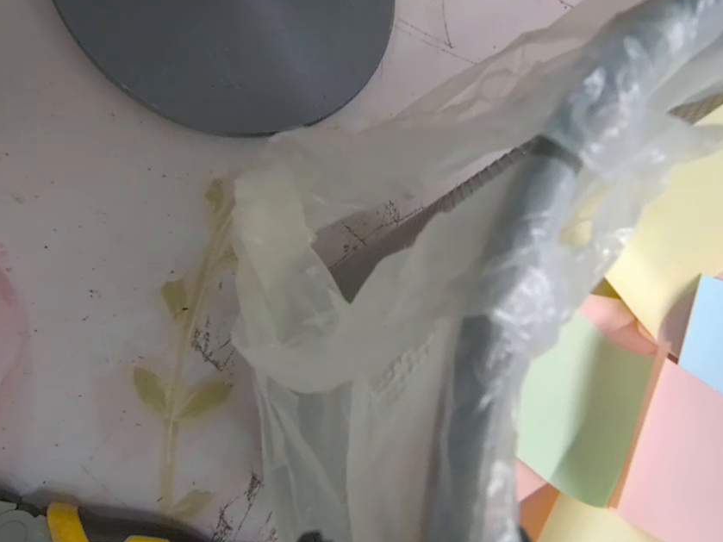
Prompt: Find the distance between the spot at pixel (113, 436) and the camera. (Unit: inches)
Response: The depth is 12.0in.

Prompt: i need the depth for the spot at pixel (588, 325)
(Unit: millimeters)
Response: The camera is 178mm from the spot at pixel (588, 325).

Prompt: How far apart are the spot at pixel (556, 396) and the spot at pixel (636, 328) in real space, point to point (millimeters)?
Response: Around 46mm.

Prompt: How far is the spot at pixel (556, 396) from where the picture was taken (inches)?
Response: 6.7in.

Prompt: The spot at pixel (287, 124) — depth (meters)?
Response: That's 0.339m.

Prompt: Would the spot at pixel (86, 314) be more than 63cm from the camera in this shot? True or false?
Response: false

